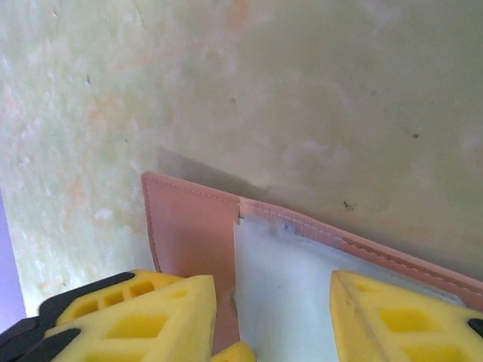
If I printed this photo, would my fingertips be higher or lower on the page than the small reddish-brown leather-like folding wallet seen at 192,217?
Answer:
Lower
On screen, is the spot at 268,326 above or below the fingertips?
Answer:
Below
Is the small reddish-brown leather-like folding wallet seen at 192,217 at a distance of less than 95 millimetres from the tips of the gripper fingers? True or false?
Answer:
True
